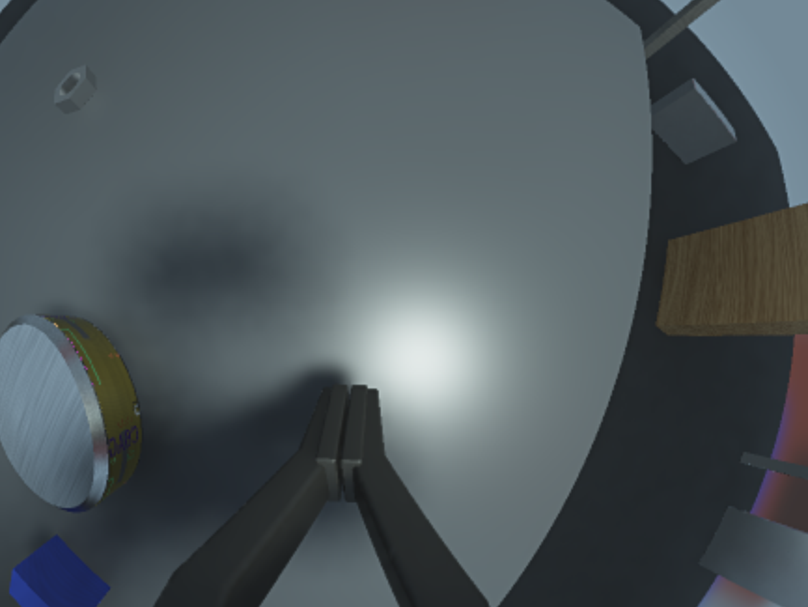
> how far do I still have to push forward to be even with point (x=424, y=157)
About 6.4 centimeters, forward only.
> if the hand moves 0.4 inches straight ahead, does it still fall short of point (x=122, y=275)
Yep
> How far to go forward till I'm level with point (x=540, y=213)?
Still 6.4 centimeters.
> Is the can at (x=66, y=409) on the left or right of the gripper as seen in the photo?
Easy: left.
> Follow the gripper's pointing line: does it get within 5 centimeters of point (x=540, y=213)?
Nope
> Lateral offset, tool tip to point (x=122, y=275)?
About 10.5 centimeters to the left.
